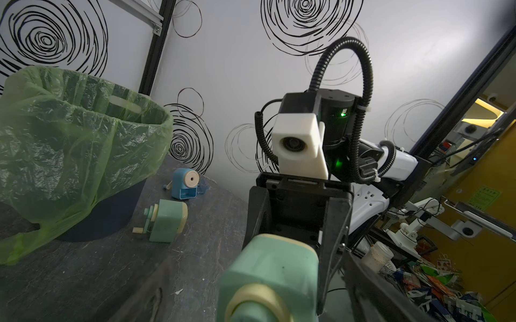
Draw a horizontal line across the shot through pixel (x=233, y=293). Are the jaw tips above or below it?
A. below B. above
B
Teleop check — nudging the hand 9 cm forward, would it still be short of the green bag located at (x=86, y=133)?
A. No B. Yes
B
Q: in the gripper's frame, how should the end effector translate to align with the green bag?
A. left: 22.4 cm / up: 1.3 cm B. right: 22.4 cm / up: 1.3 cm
A
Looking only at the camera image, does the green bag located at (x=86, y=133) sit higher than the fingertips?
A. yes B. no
A
